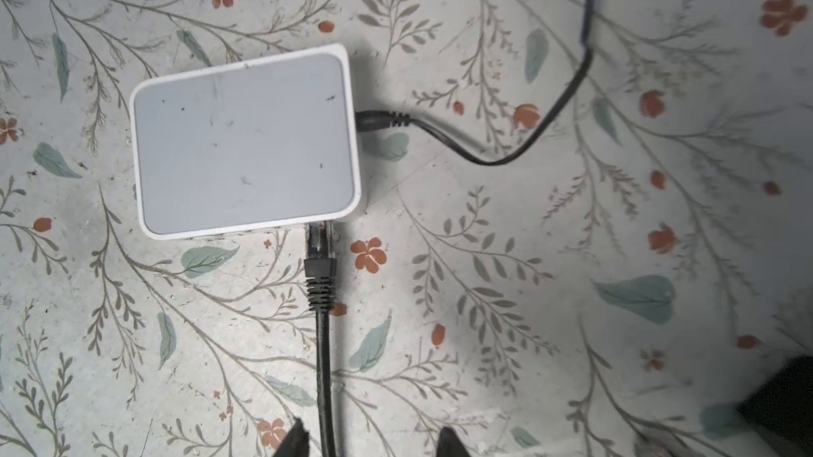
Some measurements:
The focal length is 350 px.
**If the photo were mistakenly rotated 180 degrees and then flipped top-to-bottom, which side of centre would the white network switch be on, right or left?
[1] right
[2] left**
[1] right

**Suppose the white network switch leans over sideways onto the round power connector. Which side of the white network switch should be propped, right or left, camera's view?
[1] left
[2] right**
[2] right

